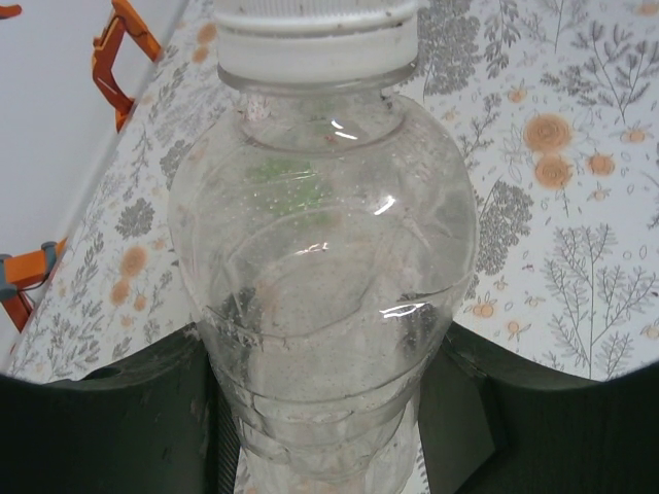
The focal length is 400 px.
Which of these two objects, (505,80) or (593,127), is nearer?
(593,127)

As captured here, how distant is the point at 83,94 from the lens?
0.577m

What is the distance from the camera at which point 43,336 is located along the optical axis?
20.44 inches

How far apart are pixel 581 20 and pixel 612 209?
0.208 meters

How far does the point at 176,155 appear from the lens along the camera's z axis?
1.771 feet

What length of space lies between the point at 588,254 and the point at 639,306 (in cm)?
5.2

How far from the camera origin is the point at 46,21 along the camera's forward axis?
1.699 feet

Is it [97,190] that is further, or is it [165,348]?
[97,190]

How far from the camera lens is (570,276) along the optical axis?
33.3 centimetres

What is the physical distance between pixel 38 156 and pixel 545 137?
2.030ft

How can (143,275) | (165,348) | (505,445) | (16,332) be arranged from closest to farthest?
(505,445)
(165,348)
(143,275)
(16,332)

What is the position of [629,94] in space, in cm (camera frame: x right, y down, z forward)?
(27.6, -14.0, 36.3)

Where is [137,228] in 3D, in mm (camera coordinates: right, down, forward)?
(-245, -25, 522)

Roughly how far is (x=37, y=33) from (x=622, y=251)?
27.42 inches

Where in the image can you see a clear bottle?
(319, 278)

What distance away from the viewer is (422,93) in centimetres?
43.9

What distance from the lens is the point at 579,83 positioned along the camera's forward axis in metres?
0.382

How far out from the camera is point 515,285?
1.132ft
